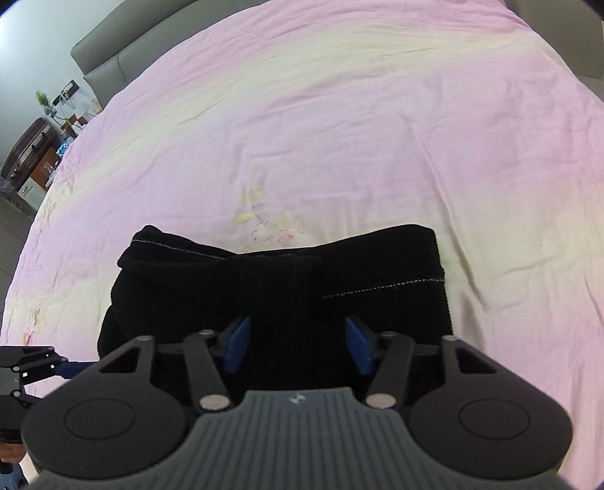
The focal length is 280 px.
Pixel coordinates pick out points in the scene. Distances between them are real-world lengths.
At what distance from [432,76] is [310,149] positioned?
224 mm

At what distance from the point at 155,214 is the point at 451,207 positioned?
0.389 m

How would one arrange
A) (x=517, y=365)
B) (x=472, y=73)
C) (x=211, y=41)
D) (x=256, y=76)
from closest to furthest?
(x=517, y=365) < (x=472, y=73) < (x=256, y=76) < (x=211, y=41)

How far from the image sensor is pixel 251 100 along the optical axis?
0.434 meters

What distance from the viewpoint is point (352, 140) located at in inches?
12.23

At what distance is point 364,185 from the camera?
275 millimetres

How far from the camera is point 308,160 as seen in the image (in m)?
0.320

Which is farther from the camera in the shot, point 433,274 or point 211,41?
point 211,41

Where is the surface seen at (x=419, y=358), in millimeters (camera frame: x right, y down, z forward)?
(40, 35, 82)

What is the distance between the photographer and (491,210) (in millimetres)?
210

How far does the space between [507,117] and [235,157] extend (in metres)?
0.366

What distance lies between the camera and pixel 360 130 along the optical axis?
31.4 centimetres

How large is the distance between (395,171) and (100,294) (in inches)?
17.04

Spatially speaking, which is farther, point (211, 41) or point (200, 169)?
point (211, 41)

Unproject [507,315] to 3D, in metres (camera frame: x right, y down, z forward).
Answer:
(0.162, 0.048, 0.168)

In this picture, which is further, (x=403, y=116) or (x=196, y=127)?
(x=196, y=127)

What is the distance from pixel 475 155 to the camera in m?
0.238

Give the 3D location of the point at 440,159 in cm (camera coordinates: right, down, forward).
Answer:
(14.9, -9.7, 25.4)

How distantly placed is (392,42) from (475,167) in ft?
1.138

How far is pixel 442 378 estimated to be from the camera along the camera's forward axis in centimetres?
6.4

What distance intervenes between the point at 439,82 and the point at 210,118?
1.296 feet

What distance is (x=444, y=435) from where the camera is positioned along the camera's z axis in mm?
43

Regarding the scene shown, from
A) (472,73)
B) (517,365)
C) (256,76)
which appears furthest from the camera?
(256,76)
